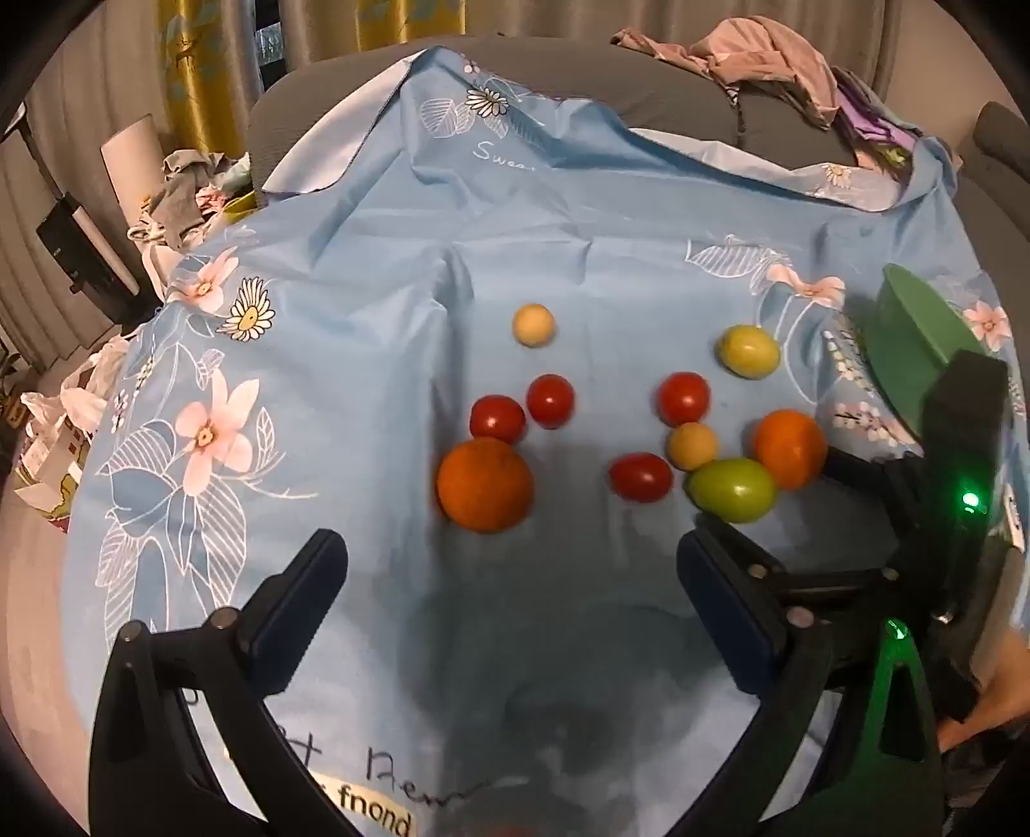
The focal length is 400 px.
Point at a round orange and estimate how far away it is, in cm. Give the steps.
Pixel: (484, 483)
Edges: (440, 503), (529, 468)
Size in pixels = √((529 − 440)² + (503 − 468)²) = 96 px
True size ≈ 4.0 cm
Depth = focal length × true size ÷ size in pixels = 400 × 4.0 ÷ 96 = 16.7 cm
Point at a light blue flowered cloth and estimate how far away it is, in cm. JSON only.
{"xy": [538, 678], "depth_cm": 13.4}
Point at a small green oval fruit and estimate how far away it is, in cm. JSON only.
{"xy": [734, 489], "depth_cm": 16.1}
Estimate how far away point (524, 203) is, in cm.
30.9
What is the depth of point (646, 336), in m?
0.26
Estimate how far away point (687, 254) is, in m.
0.28
